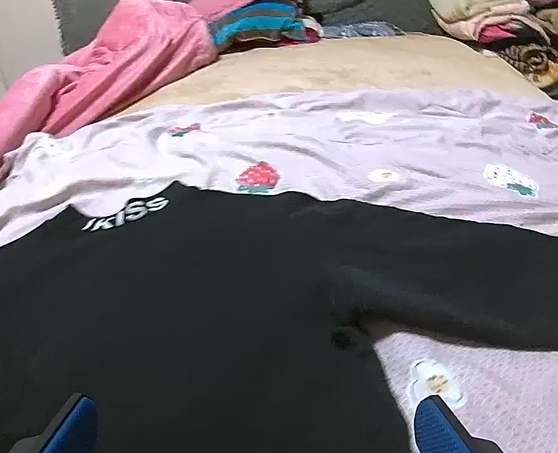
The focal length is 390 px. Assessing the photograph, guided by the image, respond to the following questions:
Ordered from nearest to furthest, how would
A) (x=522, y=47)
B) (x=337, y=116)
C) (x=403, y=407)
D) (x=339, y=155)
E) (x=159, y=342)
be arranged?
(x=403, y=407) → (x=159, y=342) → (x=339, y=155) → (x=337, y=116) → (x=522, y=47)

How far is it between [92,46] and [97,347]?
58.45 inches

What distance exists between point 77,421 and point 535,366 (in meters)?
0.23

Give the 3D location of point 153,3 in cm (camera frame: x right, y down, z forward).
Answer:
(-48.5, -93.7, 135.8)

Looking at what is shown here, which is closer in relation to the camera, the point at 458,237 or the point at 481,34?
the point at 458,237

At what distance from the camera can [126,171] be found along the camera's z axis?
1.621 ft

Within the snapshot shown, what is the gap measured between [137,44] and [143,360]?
1184mm

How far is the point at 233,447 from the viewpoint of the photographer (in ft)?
0.55

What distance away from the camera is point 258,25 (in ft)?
4.90

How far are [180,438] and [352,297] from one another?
133 mm

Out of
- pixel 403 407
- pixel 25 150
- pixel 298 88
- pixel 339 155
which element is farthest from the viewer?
pixel 298 88

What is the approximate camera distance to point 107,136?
690 millimetres

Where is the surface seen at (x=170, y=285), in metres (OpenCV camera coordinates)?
(-0.080, 0.043, 0.278)

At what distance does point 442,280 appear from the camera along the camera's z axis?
24.9 centimetres

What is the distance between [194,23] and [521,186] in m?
1.42

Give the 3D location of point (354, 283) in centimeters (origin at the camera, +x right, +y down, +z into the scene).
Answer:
(4.9, 3.6, 24.8)

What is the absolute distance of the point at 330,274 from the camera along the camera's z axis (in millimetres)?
263

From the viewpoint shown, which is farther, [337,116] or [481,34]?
[481,34]

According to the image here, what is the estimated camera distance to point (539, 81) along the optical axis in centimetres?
122.2

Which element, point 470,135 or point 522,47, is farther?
point 522,47

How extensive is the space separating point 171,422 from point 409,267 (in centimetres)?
18.6

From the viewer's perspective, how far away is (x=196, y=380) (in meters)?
0.21

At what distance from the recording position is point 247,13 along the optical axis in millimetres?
1484
